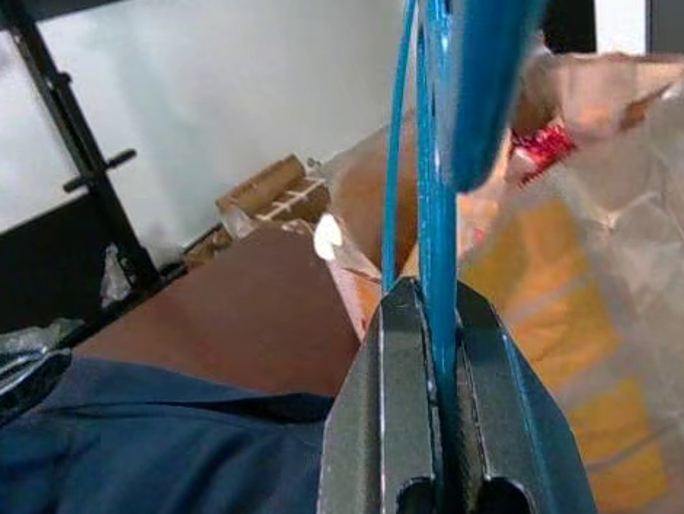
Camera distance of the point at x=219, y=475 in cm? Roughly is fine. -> 33cm
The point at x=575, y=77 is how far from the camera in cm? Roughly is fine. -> 30cm
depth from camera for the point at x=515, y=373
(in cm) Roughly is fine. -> 8cm
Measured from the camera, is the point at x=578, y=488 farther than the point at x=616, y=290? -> No
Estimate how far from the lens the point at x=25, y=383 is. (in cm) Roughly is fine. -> 35cm
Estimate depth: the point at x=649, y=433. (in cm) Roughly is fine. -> 25cm
